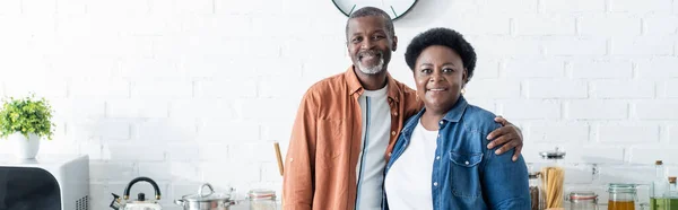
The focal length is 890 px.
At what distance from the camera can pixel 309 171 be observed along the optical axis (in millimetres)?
2422

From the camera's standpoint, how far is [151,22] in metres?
3.07

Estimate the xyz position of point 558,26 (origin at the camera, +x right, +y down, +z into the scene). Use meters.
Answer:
(0.75, -0.27, 3.03)

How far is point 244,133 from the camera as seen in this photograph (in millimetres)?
3092

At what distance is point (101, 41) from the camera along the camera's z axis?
3.08m

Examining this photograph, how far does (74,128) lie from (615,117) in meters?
1.87

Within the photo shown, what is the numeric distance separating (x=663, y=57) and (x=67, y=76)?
2053 millimetres

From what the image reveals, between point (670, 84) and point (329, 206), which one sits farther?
point (670, 84)

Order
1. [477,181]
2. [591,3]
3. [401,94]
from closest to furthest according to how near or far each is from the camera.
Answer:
[477,181]
[401,94]
[591,3]

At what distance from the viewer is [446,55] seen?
221 cm

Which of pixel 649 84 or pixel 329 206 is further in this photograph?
pixel 649 84

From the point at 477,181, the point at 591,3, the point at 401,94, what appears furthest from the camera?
the point at 591,3

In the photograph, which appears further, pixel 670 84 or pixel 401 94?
pixel 670 84

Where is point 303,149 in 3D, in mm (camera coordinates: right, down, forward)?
(-97, 121, 2418)

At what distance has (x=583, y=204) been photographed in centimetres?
288

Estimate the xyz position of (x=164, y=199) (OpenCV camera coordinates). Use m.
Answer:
(-0.61, 0.33, 3.13)

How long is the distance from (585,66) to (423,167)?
1090mm

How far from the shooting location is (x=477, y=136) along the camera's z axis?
2.13m

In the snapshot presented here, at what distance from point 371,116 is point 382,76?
4.6 inches

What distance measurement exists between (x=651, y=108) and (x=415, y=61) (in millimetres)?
1172

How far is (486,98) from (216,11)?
0.97m

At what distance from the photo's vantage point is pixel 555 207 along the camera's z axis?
2877 millimetres

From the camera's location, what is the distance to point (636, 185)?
3.04m
